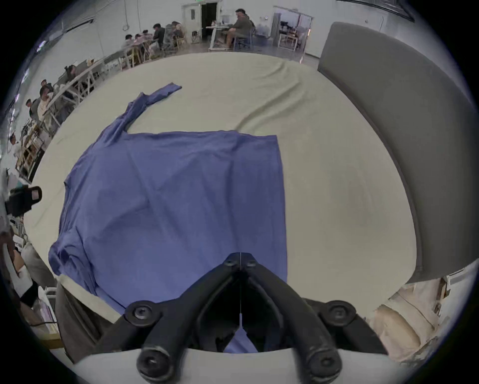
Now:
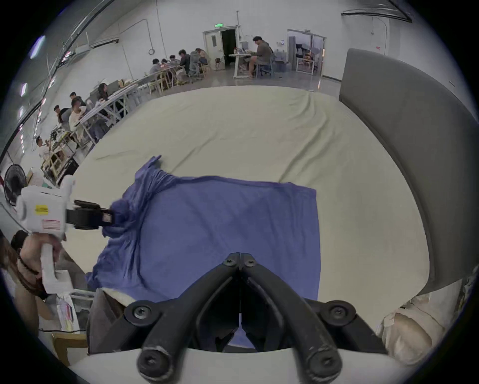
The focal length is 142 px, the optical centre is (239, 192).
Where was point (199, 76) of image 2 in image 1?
[173, 49]
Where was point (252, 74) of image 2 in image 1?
[229, 46]
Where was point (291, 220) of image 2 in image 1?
[238, 187]
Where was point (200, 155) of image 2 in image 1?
[142, 118]
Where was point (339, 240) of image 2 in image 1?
[307, 216]
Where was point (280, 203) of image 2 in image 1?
[224, 165]
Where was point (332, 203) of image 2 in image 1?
[299, 167]
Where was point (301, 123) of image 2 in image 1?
[268, 83]
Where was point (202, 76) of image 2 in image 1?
[176, 49]
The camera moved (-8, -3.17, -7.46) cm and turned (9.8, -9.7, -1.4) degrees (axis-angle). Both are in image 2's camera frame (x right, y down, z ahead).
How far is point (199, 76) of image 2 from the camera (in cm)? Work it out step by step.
Match in image 1: (173, 49)
Lens distortion: too large to triangulate
Estimated depth ≈ 349.2 cm
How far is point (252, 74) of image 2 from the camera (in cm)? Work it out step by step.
Match in image 1: (229, 46)
Lens distortion: too large to triangulate
Estimated depth ≈ 314.6 cm
